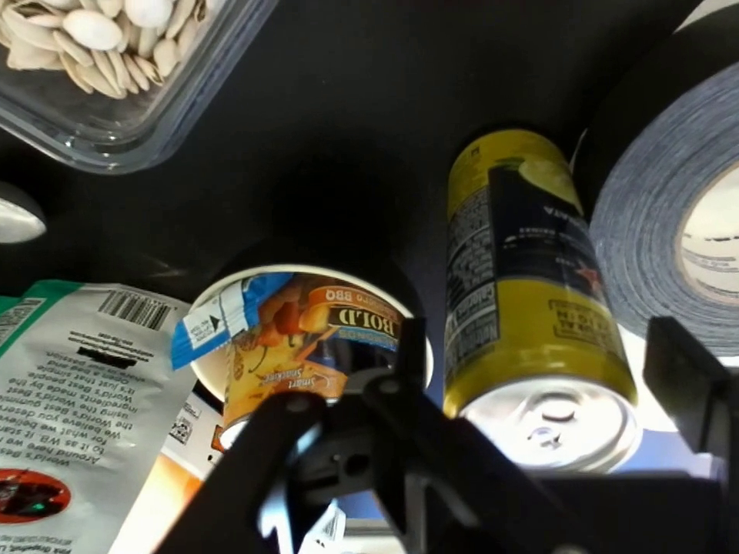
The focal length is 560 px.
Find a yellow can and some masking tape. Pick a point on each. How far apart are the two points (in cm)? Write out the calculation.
Yellow can: at (540, 307), depth: about 15.9 cm
Masking tape: at (650, 231), depth: about 23.5 cm
Gap in the image plane: about 6.6 cm
Depth gap = 23.5 - 15.9 = 7.6 cm
Straight-line distance = sqrt(gap in the image plane^2 + depth gap^2) = sqrt(6.6^2 + 7.6^2) = 10.1 cm
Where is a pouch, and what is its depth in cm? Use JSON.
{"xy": [40, 431], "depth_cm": 24.6}
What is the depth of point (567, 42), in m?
0.226
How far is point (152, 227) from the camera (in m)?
0.297
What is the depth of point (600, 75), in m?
0.235
